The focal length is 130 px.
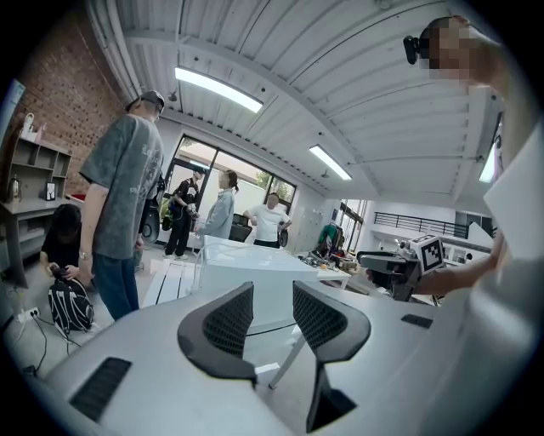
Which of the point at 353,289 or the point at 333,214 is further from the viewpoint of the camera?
the point at 333,214

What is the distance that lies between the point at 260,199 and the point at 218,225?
257.6 cm

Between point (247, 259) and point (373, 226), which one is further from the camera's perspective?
point (373, 226)

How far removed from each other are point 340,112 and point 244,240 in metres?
2.58

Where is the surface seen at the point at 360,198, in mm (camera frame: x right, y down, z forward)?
(2737, -627, 3482)

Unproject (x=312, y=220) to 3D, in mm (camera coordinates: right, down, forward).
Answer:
(1275, 33, 3964)

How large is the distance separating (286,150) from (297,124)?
944mm

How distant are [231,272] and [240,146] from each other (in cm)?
325.2

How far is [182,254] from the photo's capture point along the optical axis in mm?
2154

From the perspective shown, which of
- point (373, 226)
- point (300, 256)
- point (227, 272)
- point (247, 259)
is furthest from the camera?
point (373, 226)

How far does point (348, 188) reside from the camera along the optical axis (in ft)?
12.31

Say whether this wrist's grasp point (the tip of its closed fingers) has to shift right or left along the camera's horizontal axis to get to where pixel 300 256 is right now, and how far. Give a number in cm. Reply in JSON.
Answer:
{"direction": "right", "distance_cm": 41.0}

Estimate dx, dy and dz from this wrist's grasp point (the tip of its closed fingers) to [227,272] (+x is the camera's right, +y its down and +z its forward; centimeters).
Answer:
(-13.7, 9.9, 23.2)

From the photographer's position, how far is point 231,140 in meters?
2.72

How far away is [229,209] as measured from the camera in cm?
131.3

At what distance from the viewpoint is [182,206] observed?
1.95 meters

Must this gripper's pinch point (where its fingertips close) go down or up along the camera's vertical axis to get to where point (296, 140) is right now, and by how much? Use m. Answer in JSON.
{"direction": "up", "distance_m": 1.681}

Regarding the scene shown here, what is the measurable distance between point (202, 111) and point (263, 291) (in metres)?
3.27

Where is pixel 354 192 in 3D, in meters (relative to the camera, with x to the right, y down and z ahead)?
(2.651, -0.843, 3.660)

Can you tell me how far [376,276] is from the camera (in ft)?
0.84

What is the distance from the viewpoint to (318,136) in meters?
2.05

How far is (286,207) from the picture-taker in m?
4.21

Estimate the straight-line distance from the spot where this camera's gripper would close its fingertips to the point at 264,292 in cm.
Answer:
37.5

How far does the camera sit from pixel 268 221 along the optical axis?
2143 millimetres

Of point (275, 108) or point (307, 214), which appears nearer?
point (275, 108)

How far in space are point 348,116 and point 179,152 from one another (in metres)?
3.49

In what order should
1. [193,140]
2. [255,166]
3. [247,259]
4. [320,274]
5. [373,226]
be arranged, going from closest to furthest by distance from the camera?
1. [247,259]
2. [320,274]
3. [193,140]
4. [255,166]
5. [373,226]
